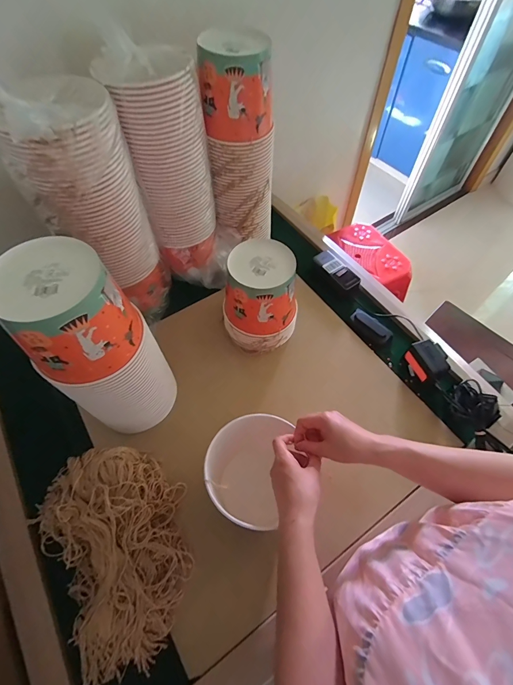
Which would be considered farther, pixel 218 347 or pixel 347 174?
pixel 347 174

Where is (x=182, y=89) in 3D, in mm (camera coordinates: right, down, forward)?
(-118, -400, 520)

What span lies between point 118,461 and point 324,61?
4.174 feet

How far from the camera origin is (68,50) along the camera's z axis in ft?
2.140

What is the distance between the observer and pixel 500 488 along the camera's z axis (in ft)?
1.255

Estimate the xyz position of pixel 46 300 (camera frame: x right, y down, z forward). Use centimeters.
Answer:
(-23.8, -4.7, 37.2)

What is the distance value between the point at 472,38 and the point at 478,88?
250 millimetres

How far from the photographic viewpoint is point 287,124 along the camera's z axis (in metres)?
1.231

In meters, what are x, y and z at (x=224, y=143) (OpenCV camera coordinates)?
(-0.063, -0.394, 0.651)

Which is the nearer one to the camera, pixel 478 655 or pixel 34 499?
pixel 478 655

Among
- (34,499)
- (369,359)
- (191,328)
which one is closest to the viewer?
(34,499)

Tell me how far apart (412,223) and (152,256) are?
202.5 cm

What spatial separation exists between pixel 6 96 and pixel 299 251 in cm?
67.0

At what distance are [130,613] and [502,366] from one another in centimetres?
123.0

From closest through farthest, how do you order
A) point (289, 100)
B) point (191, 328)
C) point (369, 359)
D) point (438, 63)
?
point (369, 359) → point (191, 328) → point (289, 100) → point (438, 63)

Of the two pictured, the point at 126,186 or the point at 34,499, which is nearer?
the point at 126,186

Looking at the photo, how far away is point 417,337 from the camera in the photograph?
76.1 centimetres

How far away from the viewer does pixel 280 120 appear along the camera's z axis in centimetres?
122.2

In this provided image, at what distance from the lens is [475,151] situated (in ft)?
6.559

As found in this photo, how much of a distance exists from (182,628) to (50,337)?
48.7cm

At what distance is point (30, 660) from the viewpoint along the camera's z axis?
0.474 m

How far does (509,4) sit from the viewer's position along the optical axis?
4.482 ft

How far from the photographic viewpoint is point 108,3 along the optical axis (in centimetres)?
63.6
